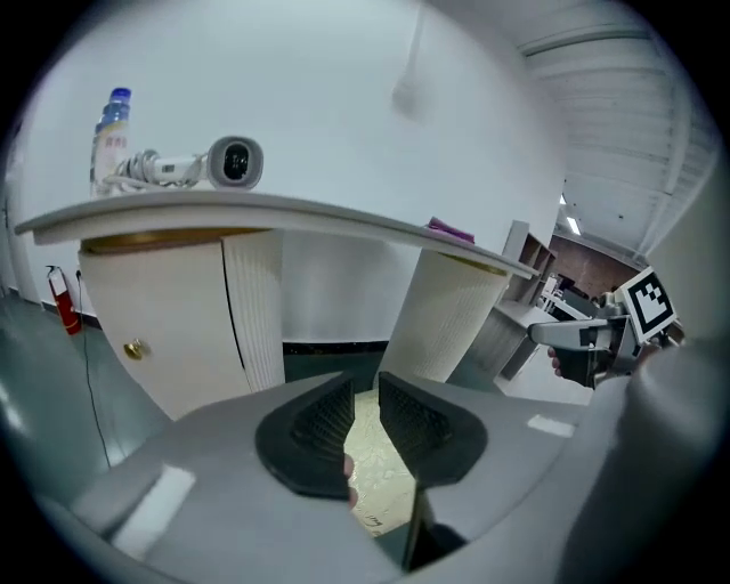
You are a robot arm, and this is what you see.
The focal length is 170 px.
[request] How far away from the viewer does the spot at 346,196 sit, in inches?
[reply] 25.4 inches
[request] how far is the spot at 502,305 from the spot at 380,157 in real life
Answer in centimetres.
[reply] 138.3 centimetres
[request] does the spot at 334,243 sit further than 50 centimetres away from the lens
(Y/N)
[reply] Y
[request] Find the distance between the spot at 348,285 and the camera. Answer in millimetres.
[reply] 805 millimetres
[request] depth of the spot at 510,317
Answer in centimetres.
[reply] 99.6 centimetres
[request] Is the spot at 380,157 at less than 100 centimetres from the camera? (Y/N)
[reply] Y
